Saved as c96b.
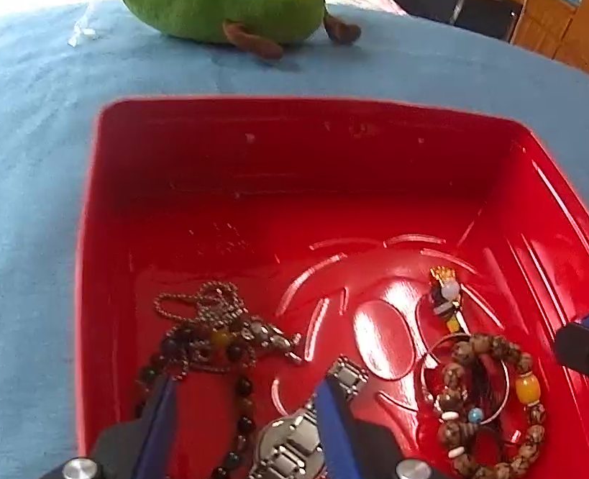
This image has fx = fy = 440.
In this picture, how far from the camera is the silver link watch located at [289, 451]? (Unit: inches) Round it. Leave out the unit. 6
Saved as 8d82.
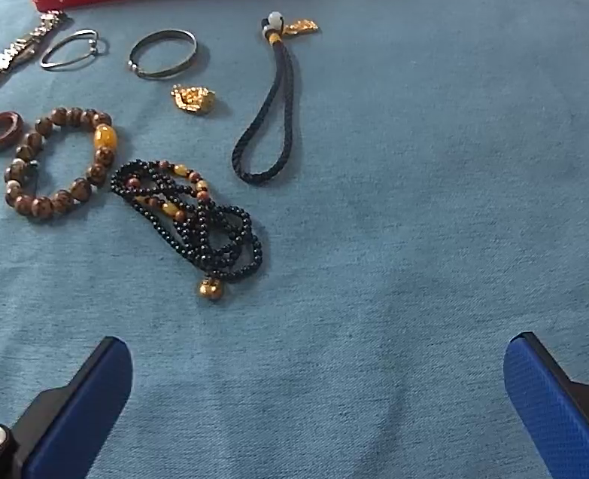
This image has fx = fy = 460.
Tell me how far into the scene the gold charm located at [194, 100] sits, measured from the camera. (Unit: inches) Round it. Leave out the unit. 10
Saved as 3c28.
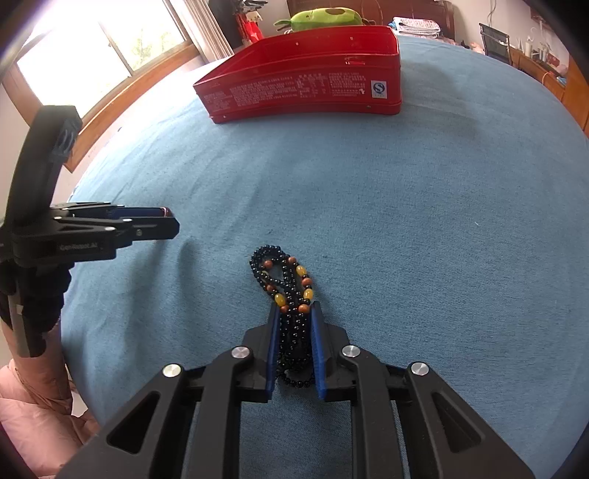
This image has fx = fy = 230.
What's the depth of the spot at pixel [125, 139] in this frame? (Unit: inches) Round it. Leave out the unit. 17
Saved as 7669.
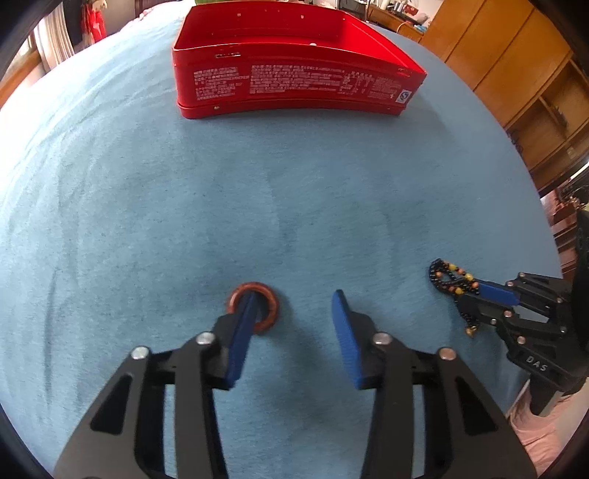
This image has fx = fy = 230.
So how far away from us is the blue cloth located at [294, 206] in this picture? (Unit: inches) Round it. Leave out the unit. 6
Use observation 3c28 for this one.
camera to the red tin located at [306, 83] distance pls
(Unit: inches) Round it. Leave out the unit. 7
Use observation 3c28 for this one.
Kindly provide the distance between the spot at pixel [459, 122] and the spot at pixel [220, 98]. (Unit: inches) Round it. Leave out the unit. 11
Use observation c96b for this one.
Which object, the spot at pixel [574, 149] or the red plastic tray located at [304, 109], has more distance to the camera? spot at pixel [574, 149]
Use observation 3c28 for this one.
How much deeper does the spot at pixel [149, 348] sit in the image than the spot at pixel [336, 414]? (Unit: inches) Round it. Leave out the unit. 2
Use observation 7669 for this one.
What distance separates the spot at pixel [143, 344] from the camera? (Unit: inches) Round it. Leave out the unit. 4
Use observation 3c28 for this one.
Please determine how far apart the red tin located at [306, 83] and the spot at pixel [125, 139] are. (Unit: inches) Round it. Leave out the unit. 21
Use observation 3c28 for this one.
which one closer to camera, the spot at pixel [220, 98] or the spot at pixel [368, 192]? spot at pixel [368, 192]
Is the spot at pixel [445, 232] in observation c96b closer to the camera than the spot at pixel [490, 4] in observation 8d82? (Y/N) Y
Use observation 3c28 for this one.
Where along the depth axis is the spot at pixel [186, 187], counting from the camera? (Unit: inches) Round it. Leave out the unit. 8
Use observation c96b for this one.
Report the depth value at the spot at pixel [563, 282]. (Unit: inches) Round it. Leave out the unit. 9
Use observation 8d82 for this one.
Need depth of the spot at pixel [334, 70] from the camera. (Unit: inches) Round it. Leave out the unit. 11
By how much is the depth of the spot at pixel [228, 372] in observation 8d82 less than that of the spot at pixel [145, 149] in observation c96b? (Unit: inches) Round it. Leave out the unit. 1
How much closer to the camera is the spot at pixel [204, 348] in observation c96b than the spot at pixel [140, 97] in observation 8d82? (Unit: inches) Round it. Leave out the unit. 3
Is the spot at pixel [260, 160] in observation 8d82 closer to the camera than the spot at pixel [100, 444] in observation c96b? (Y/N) N
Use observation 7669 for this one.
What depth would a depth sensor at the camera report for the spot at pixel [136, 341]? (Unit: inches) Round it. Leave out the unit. 4
